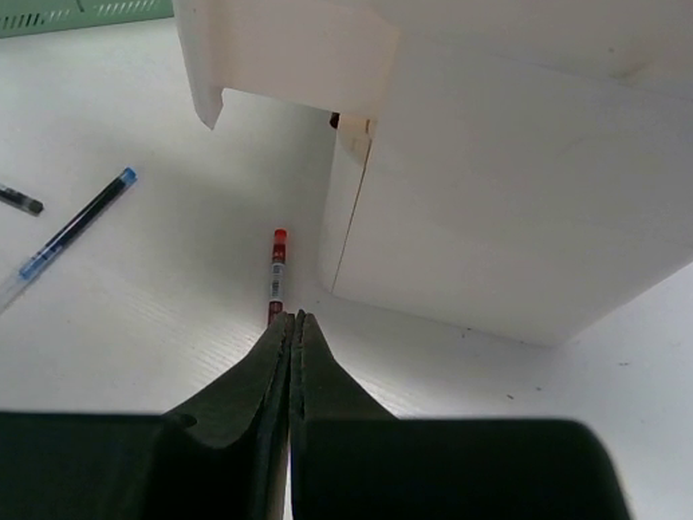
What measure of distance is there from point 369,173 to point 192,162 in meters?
0.215

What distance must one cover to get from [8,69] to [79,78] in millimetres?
62

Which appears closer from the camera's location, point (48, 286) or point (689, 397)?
point (48, 286)

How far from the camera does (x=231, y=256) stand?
38.3 cm

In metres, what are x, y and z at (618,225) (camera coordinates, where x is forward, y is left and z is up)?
(0.252, -0.127, 0.016)

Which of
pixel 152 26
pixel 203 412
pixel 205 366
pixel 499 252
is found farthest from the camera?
pixel 152 26

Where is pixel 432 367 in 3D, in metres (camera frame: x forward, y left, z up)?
(0.364, -0.059, -0.074)

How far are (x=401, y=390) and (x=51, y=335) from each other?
0.238 m

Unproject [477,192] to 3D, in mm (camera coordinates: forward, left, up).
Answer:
(248, -61, 31)

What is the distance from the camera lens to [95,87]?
0.438 m

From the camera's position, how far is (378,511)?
0.100 feet

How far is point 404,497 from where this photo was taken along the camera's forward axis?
0.031m

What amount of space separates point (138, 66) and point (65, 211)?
0.155 m

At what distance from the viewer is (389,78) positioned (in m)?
0.199

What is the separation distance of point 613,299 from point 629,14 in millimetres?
188

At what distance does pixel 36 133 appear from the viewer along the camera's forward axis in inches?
16.12

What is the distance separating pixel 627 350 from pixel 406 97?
0.945ft

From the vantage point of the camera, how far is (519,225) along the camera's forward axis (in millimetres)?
264

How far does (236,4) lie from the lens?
0.200 m

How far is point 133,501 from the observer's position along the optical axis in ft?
0.098

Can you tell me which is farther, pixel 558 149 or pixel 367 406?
pixel 558 149

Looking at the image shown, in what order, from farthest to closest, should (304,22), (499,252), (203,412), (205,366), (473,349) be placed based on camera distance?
1. (473,349)
2. (205,366)
3. (499,252)
4. (304,22)
5. (203,412)
